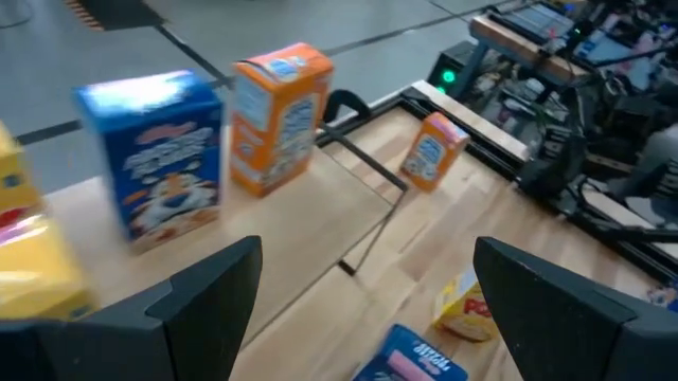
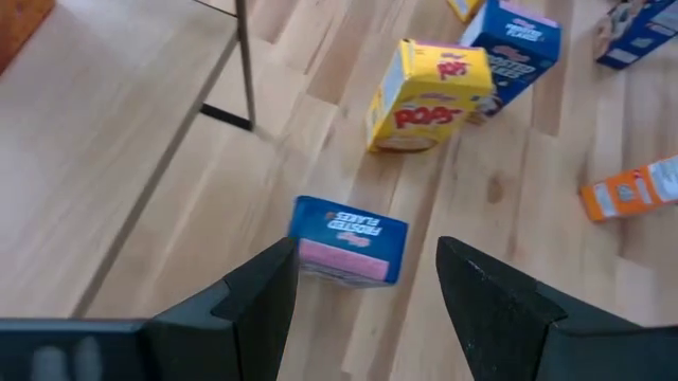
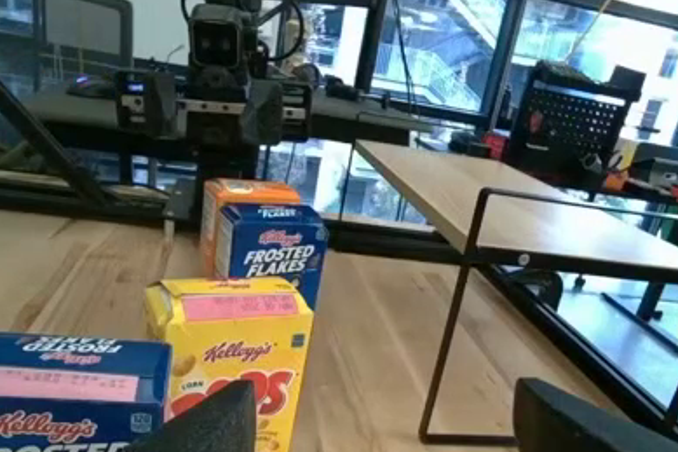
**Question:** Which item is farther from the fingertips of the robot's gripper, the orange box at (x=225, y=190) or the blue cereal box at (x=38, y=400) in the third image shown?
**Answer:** orange box

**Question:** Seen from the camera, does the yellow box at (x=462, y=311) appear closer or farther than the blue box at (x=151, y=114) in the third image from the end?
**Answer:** farther

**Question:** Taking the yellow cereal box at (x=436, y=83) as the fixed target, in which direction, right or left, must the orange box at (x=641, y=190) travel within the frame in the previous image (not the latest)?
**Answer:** left

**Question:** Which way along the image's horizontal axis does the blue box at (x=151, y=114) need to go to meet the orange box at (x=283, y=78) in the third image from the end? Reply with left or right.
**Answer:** right

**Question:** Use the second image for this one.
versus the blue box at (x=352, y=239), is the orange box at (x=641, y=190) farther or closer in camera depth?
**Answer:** farther

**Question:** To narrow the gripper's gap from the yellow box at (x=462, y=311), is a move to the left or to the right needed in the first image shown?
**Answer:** right

